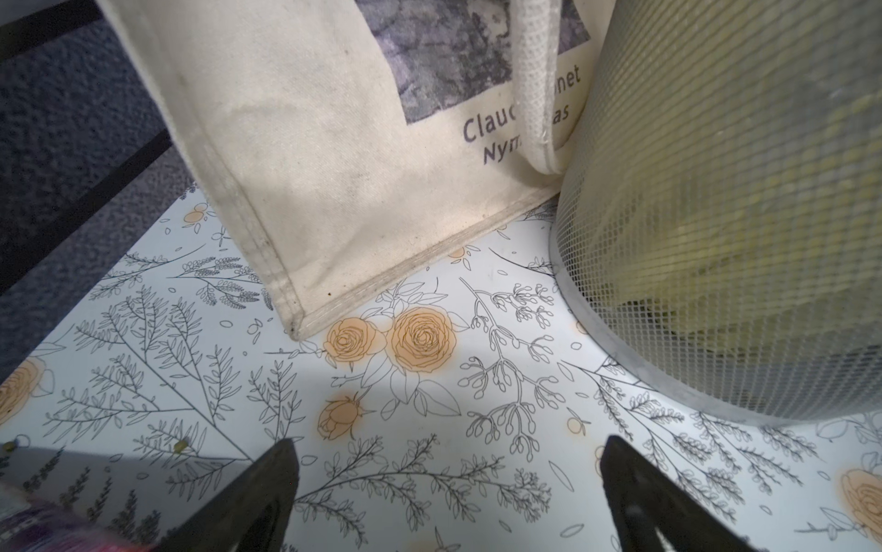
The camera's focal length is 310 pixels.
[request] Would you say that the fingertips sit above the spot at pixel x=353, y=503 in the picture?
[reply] yes
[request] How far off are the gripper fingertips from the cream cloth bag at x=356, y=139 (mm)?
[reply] 128 mm
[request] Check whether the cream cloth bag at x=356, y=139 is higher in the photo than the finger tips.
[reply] yes
